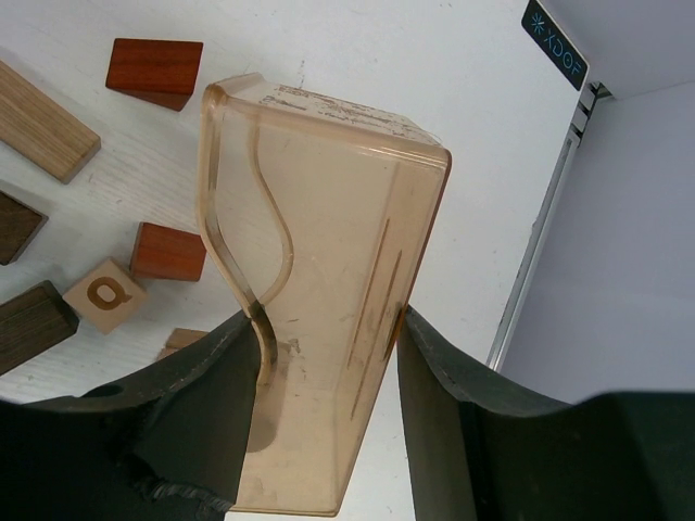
which of the translucent tan tub located at <326, 195> and the lettered cube located at <103, 293> does the camera see from farther away
The lettered cube

Does the spot at <641, 237> lie farther from the camera than the spot at <591, 471>? Yes or no?
Yes

If I drew a straight line from the spot at <657, 132> to the translucent tan tub located at <326, 195>, how long would it be?
About 48.5 centimeters

What depth would a depth sensor at the camera report for the spot at <471, 248>?
About 39.7 centimeters

how far away is the spot at <611, 198> from the camera in this shot
About 45.5 centimeters

Measured from the camera, is the spot at <581, 24> farther than the spot at <288, 246>? Yes or no?
Yes

